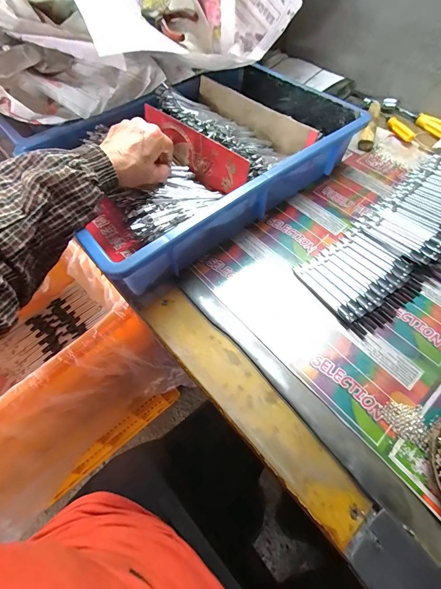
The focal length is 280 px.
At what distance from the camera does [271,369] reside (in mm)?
293

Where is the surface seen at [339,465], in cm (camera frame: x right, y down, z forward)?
(10.7, 15.4, 25.2)

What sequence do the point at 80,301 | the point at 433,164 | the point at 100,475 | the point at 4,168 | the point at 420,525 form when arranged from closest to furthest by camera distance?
the point at 420,525 < the point at 4,168 < the point at 100,475 < the point at 433,164 < the point at 80,301

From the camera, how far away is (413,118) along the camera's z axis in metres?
0.53

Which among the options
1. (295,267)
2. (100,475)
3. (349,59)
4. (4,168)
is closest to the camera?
(4,168)

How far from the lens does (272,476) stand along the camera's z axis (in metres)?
0.81

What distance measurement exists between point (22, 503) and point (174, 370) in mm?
333

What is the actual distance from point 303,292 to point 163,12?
0.56m

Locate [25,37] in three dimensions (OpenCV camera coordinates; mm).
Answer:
(-247, -327, 357)

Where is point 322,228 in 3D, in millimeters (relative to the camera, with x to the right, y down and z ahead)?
(146, -94, 400)

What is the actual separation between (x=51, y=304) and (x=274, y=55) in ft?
2.66

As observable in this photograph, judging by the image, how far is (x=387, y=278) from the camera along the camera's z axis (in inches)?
13.51

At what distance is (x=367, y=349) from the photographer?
0.31 meters

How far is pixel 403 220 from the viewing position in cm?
38.4

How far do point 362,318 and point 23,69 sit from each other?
562 millimetres

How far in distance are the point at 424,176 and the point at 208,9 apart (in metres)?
0.41

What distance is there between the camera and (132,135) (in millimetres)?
325

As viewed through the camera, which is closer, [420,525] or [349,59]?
[420,525]

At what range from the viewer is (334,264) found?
360 millimetres

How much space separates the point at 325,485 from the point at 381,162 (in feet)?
1.58

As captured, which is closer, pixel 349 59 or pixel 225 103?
pixel 225 103

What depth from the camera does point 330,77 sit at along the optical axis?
0.57 m

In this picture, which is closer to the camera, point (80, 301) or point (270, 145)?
point (270, 145)
